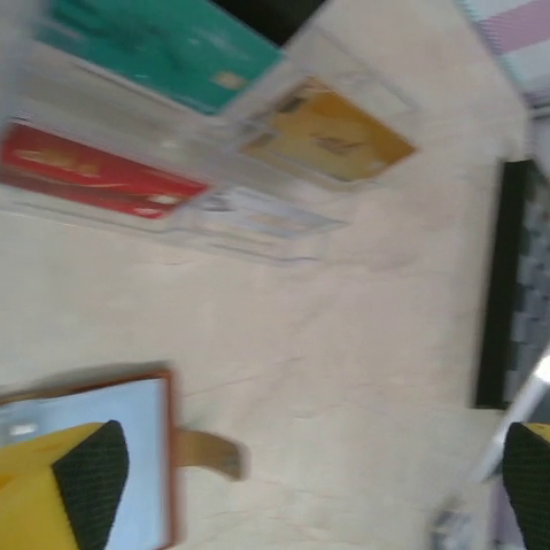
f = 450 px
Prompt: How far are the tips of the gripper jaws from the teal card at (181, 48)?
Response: That's about 0.165 m.

